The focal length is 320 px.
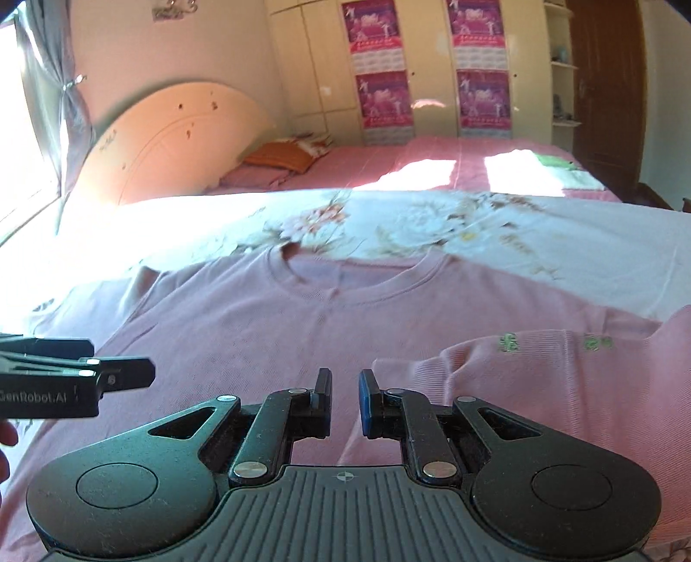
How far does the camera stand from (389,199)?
0.452 m

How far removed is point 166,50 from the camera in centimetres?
113.8

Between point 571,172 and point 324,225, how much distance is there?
1.242m

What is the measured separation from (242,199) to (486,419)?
0.595 m

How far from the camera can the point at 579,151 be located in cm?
212.7

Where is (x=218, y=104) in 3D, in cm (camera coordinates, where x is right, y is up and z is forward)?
(-75.2, 115.2, 155.6)

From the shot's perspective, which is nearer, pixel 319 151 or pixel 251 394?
pixel 251 394

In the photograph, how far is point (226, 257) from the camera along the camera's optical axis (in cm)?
39.5

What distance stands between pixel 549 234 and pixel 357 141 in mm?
2412

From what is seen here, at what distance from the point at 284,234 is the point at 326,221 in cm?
6.1

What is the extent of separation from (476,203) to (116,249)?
66.7cm

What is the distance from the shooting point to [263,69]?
75.84 inches

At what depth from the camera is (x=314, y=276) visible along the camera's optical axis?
331mm

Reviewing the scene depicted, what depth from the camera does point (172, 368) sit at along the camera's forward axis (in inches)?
10.46

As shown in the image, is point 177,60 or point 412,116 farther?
point 412,116

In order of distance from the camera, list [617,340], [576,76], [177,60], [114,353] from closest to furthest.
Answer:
[617,340] < [114,353] < [177,60] < [576,76]

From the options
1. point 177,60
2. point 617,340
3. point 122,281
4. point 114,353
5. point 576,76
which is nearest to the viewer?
point 617,340

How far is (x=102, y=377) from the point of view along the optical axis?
0.120 meters

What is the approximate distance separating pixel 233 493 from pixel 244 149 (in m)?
2.172

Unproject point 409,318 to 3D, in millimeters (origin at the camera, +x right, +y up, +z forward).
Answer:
(52, -16, 262)

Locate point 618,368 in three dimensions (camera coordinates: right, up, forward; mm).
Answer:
(197, -51, 167)

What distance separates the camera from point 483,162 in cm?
127.6

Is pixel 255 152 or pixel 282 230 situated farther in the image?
pixel 255 152
